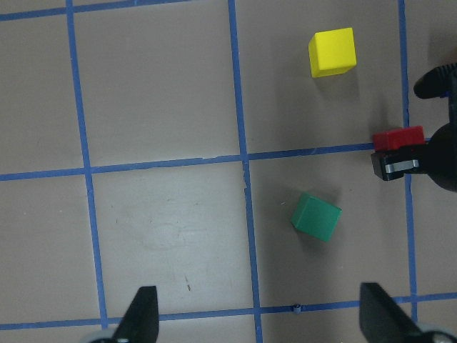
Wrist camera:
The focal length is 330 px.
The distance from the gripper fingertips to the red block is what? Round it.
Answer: 36 centimeters
